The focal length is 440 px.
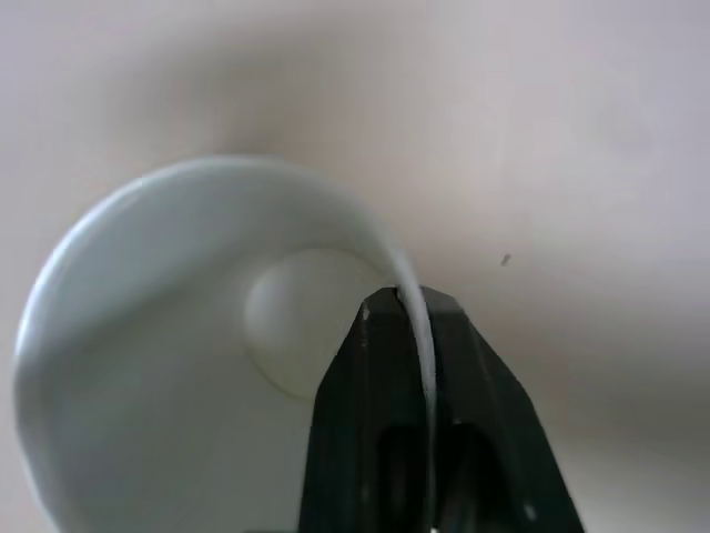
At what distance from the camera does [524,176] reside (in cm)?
15.1

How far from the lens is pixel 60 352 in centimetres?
7.6

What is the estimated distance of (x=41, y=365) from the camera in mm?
74

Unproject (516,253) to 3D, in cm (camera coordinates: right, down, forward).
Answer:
(5.6, -0.5, 15.3)

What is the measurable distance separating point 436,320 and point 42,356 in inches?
2.66

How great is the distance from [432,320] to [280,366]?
0.080 metres

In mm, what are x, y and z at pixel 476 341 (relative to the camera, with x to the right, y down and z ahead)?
(19, 11, 68)

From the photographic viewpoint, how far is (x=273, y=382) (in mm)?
139

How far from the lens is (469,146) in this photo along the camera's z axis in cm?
15.4

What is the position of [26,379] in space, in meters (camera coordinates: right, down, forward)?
(-0.056, 0.019, 0.074)

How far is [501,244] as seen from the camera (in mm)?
153

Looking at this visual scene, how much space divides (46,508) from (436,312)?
72mm

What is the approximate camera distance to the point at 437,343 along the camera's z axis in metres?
0.067

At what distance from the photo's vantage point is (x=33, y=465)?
0.237 feet

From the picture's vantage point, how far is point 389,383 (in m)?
0.062

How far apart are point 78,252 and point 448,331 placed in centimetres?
6.4
